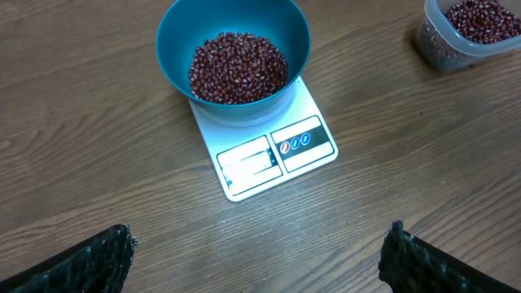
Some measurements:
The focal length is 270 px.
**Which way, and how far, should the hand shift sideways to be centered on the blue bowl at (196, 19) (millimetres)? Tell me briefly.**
Estimate: 80 mm left.

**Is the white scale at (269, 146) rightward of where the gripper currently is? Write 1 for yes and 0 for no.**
1

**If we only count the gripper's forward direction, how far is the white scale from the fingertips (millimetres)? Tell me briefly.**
About 227 mm.

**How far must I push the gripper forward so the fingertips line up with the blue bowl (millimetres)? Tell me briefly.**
Something like 291 mm.

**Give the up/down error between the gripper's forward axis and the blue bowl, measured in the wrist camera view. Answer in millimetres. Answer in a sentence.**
Shift 71 mm up to line up.

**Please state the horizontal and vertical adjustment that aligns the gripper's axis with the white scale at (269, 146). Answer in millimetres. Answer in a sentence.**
Move 10 mm right and 73 mm down.

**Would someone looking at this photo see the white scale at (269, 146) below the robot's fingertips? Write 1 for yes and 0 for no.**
0.

